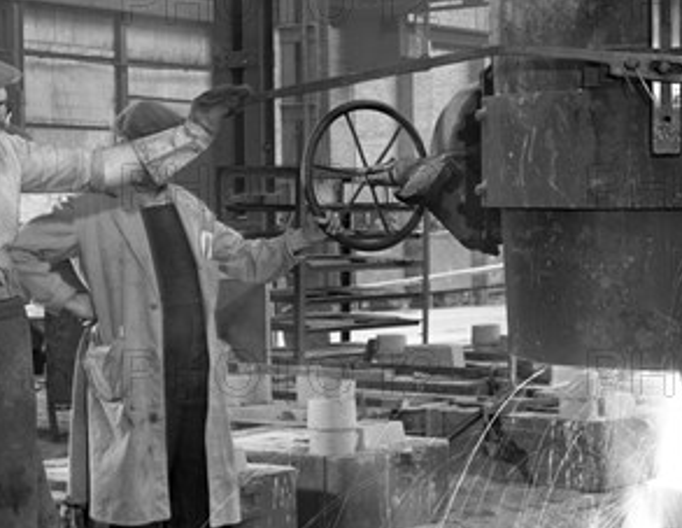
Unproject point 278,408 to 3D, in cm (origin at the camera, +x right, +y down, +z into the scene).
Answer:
(-28, 65, 736)

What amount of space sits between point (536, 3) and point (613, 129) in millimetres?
305

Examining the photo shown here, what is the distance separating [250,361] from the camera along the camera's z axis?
27.4ft

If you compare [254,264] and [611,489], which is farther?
[611,489]

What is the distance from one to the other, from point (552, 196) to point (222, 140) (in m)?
7.11

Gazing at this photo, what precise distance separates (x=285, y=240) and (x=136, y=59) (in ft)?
55.1

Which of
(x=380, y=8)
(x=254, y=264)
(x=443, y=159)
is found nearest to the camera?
(x=443, y=159)

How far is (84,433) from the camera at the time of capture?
185 inches

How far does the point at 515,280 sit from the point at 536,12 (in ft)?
1.76

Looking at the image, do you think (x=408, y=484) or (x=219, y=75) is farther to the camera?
(x=219, y=75)

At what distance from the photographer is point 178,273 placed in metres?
4.72

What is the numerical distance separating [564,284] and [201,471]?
180cm

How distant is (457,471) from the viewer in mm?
7451

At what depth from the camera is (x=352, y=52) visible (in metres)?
23.0

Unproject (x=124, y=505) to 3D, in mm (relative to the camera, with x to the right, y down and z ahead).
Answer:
(-602, 673, 4543)

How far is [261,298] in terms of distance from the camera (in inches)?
287

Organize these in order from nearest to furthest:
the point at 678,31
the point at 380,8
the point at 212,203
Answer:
1. the point at 678,31
2. the point at 212,203
3. the point at 380,8

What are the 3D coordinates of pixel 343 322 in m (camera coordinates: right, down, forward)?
(0.02, 0.40, 11.13)

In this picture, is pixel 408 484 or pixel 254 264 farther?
pixel 408 484

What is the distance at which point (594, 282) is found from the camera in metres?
3.16

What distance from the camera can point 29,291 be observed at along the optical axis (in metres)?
4.63

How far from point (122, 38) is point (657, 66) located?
18499 mm

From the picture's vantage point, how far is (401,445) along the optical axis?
6371mm
